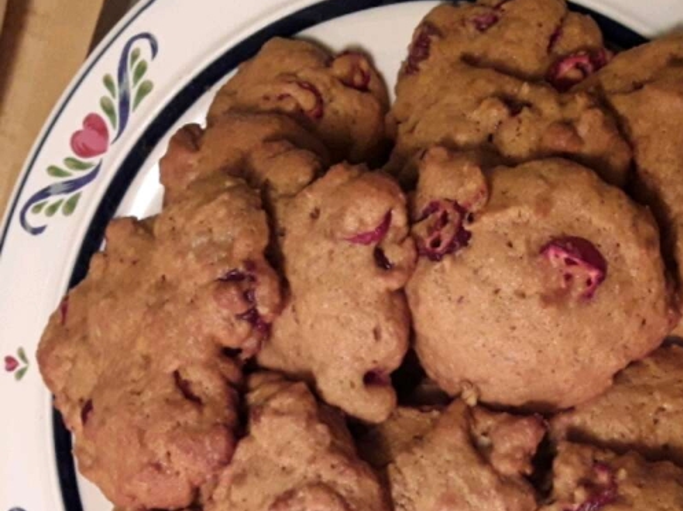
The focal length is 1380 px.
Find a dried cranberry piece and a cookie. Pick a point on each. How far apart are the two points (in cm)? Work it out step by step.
Dried cranberry piece: at (576, 67), depth: about 34.1 cm
Cookie: at (164, 344), depth: about 32.7 cm
Difference across the image: about 12.1 cm
Depth difference = 34.1 - 32.7 = 1.4 cm
Total distance = sqrt(difference across the image^2 + depth difference^2) = sqrt(12.1^2 + 1.4^2) = 12.2 cm
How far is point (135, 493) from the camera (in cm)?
32.9
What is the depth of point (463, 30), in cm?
35.1
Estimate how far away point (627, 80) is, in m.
0.340
